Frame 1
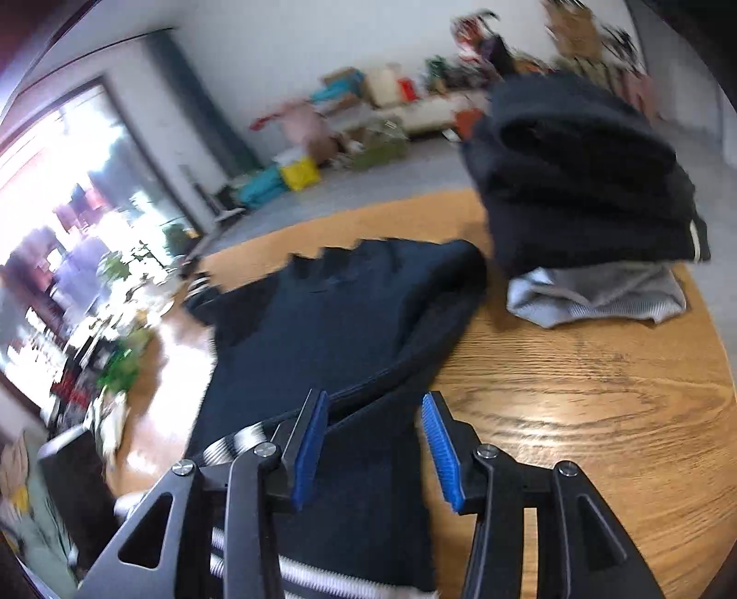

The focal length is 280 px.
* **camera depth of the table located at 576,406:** 0.18 m
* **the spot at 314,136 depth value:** 2.16 m
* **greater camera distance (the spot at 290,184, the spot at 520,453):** the spot at 290,184
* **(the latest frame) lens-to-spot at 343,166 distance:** 2.16 m
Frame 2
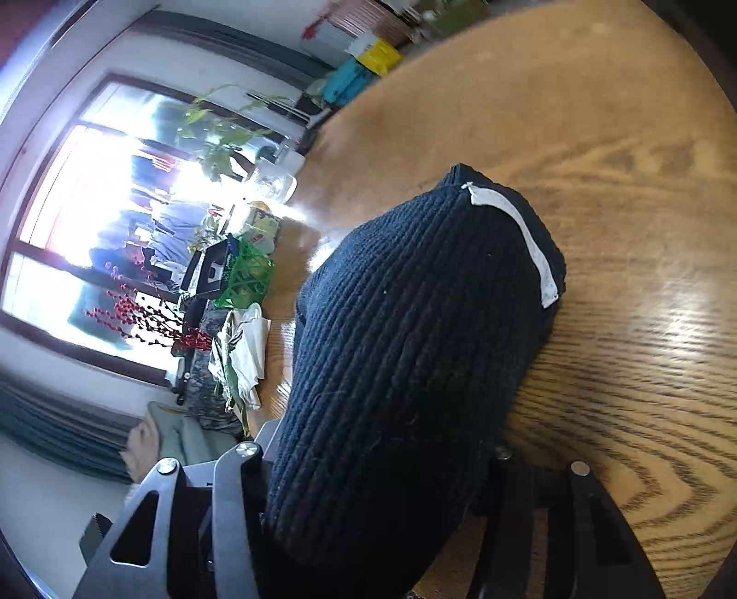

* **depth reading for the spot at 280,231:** 0.48 m
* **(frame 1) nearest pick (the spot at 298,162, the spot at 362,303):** the spot at 362,303
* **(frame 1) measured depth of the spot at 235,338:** 0.40 m
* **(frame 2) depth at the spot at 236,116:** 1.84 m
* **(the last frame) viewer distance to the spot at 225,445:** 1.17 m
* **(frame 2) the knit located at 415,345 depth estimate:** 0.07 m
